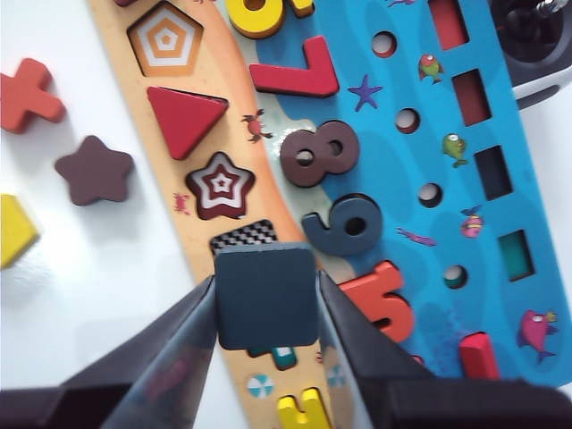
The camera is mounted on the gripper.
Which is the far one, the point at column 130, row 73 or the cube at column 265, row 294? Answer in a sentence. The point at column 130, row 73 is farther.
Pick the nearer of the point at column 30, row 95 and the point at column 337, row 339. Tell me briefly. The point at column 337, row 339, it seems.
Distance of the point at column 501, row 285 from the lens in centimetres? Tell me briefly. Depth: 22.2 centimetres.
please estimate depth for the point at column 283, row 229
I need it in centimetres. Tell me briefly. About 21.5 centimetres.
